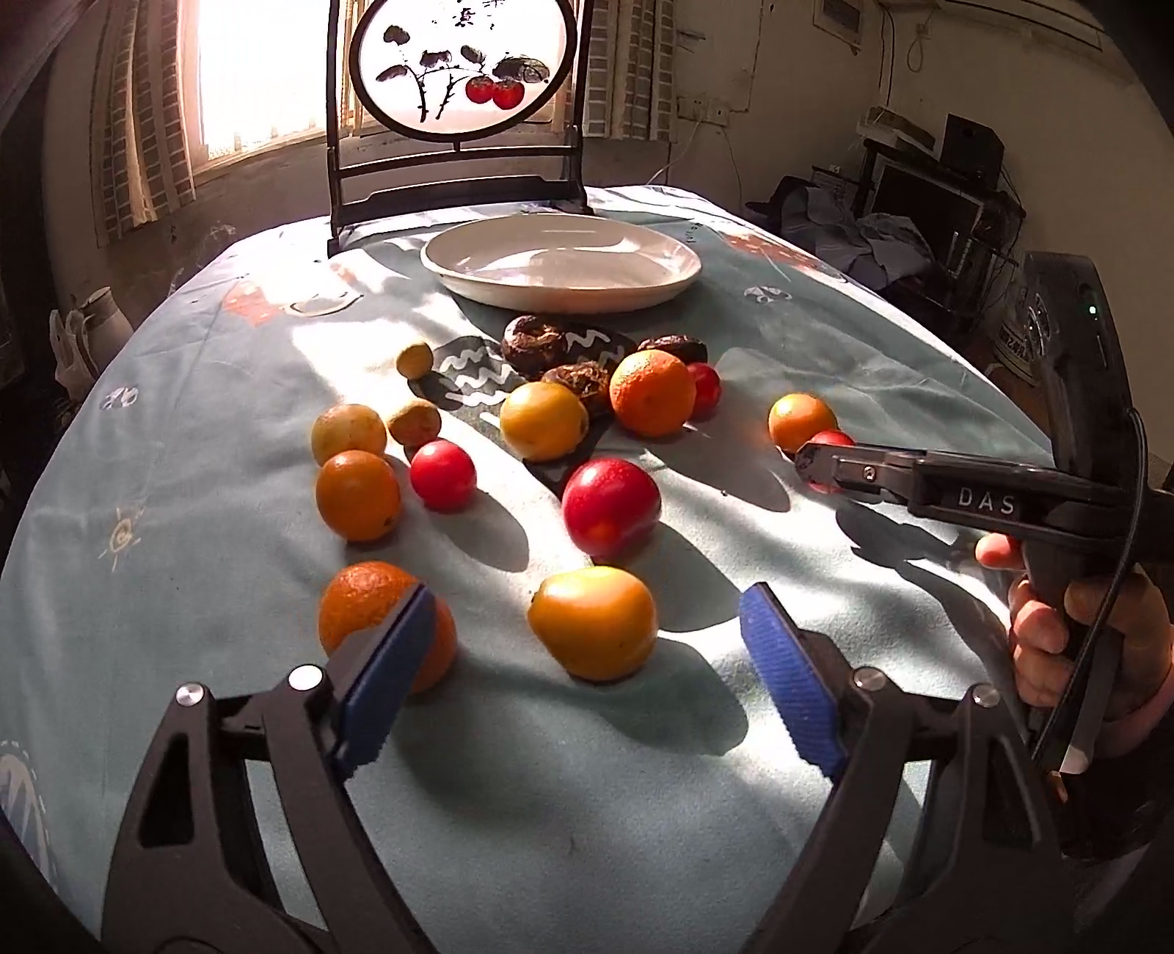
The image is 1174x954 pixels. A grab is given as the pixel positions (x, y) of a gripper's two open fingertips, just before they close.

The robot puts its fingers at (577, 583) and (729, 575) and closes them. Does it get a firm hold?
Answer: No

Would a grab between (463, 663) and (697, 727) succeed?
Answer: No

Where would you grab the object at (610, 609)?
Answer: [[489, 611], [707, 656]]

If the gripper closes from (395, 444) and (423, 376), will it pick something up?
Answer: No

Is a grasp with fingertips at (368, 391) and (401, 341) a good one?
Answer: No

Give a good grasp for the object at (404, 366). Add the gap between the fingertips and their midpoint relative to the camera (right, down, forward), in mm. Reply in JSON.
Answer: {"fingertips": [[404, 391], [429, 340]], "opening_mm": 60, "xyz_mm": [-107, -64, 266]}

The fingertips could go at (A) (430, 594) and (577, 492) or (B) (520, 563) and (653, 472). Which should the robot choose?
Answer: B

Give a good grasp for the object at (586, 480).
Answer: [[541, 519], [678, 525]]

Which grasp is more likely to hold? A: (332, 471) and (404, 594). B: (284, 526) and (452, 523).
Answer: B

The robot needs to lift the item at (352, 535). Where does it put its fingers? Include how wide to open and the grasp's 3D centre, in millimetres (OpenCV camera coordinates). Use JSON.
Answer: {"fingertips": [[315, 545], [407, 473]], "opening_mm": 54, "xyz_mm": [-98, 19, 179]}

